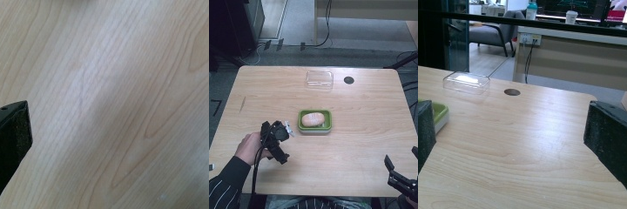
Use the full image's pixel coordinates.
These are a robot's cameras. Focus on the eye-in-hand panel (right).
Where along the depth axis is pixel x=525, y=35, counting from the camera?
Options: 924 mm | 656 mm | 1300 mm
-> 1300 mm
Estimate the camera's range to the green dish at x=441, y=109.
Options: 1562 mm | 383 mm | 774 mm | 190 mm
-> 383 mm
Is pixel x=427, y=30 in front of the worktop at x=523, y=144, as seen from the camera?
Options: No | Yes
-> No
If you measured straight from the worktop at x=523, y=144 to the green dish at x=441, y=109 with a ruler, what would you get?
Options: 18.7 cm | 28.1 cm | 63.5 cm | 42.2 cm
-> 18.7 cm
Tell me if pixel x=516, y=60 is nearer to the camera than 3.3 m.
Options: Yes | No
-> Yes
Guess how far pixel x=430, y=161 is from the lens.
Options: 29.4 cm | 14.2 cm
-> 29.4 cm
